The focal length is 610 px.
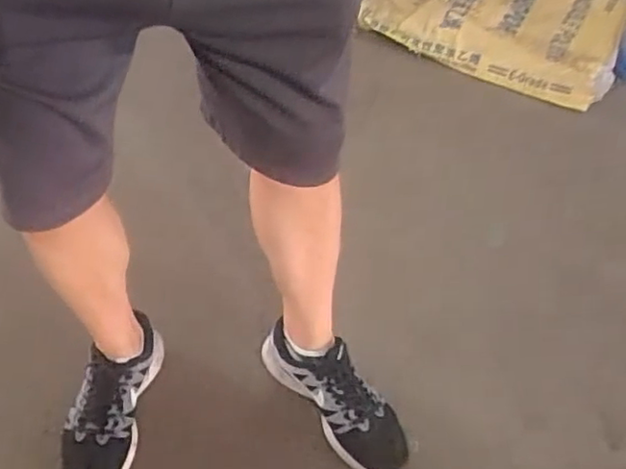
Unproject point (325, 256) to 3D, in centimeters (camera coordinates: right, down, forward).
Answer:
(1.5, 3.0, 85.2)

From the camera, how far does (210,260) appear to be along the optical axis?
1.22 m

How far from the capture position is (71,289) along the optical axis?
0.75m

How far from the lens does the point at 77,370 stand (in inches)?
42.90

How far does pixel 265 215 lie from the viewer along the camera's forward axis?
823 millimetres

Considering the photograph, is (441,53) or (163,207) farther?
(441,53)

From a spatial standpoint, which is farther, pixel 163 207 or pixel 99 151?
pixel 163 207

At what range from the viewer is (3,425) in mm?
967

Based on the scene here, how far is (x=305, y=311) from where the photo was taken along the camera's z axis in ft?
2.93

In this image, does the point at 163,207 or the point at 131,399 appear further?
the point at 163,207

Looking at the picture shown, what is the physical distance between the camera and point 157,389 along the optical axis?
1.03 metres

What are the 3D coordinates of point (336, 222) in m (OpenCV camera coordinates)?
(0.028, -0.016, 0.835)

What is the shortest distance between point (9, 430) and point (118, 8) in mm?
763

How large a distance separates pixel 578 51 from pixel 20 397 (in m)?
1.58

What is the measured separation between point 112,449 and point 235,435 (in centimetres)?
19.9

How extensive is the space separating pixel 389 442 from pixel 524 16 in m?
1.27

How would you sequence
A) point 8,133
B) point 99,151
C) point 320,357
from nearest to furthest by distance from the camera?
point 8,133 → point 99,151 → point 320,357

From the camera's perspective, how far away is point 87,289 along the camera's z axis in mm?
748

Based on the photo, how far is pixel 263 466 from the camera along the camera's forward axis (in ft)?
3.04

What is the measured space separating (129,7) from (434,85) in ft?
5.01

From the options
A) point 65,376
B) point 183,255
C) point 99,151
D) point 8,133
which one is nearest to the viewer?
point 8,133

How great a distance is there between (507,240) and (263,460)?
37.29 inches

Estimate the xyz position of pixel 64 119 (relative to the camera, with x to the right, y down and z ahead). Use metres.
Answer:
(-0.242, -0.112, 0.566)
